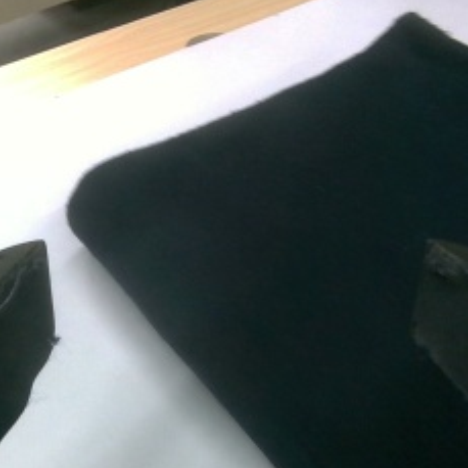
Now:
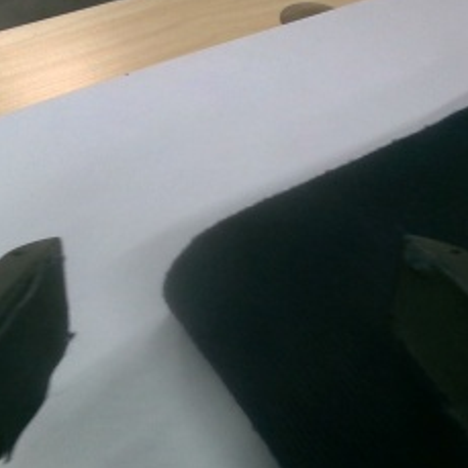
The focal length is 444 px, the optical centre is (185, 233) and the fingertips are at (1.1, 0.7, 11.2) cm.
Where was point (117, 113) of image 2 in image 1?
[48, 123]
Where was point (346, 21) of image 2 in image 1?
[233, 40]
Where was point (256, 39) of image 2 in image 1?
[164, 60]
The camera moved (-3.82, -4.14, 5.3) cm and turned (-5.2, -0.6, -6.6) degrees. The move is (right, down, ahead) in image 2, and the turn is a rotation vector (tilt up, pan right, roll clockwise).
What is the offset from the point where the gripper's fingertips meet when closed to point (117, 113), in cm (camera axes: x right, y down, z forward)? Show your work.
In image 1: (48, 123)
Lens distortion: small
Corrected for the turn = (48, 123) rotated by (5.2, 0.6, 6.6) degrees = (65, 64)
Shift in x = 65 - 117 = -52 px
Pixels from centre = 65 - 185 = -120 px
Depth = (focal length × move right - pixels from centre × move ahead) / shift = (444 × (-3.82) - (-120) × 5.3) / (-52) = (-1696.08 - (-636)) / (-52) = -1060.08 / (-52) = 20.4 cm
Right of the camera = (x - centre x) × depth / focal length = (117 - 185) × 20.4 / 444 = -3.1 cm
Down from the camera = (y - centre y) × depth / focal length = (113 - 233) × 20.4 / 444 = -5.5 cm
From the fingertips = (right, down, depth) - fingertips = (-3.1, -5.5, 20.4) - (1.1, 0.7, 11.2) = (-4.2, -6.2, 9.2) cm
Between the fingers? no
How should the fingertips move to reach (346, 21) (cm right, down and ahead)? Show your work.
In image 1: (233, 40)
Lens distortion: small
Corrected for the turn = (233, 40) rotated by (5.2, 0.6, 6.6) degrees = (265, -3)
Shift in x = 265 - 346 = -81 px
Pixels from centre = 265 - 185 = 80 px
Depth = (focal length × move right - pixels from centre × move ahead) / shift = (444 × (-3.82) - 80 × 5.3) / (-81) = (-1696.08 - 424) / (-81) = -2120.08 / (-81) = 26.2 cm
Right of the camera ≈ 9.6 cm
Down from the camera ≈ -12.7 cm
From the fingertips = (right, down, depth) - fingertips = (9.6, -12.7, 26.2) - (1.1, 0.7, 11.2) = (8.5, -13.4, 15.0) cm
Between the fingers? no
